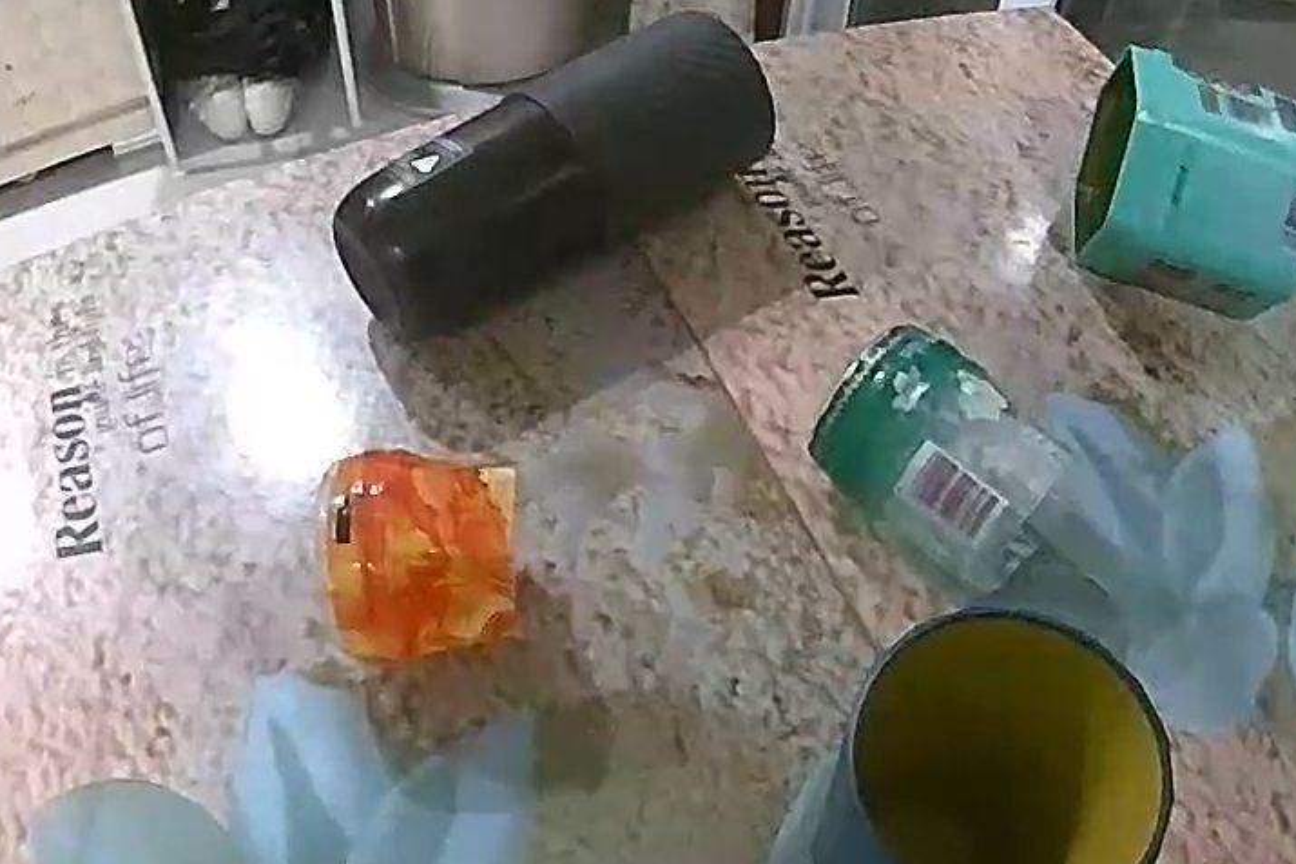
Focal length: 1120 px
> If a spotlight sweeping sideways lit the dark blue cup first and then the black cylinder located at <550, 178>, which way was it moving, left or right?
left
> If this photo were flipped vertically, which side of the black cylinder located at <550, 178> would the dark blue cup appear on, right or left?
right
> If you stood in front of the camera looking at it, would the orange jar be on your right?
yes
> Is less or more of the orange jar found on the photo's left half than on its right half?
more
